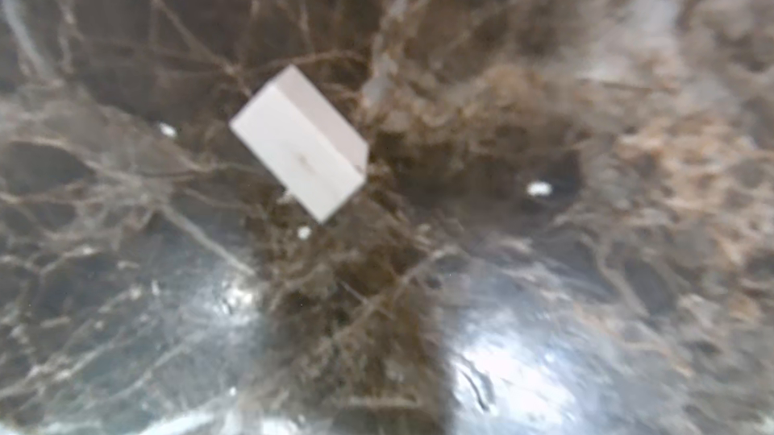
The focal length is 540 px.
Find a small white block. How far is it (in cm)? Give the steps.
Pixel: (299, 152)
Edge pixels: (256, 91), (353, 195)
Size in the image = √((353 − 256)² + (195 − 91)²) = 142 px
True size ≈ 1.6 cm
Depth = focal length × true size / size in the image = 540 × 1.6 / 142 = 6.1 cm
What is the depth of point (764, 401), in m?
0.106
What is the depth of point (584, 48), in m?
0.080
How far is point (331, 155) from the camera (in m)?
0.067
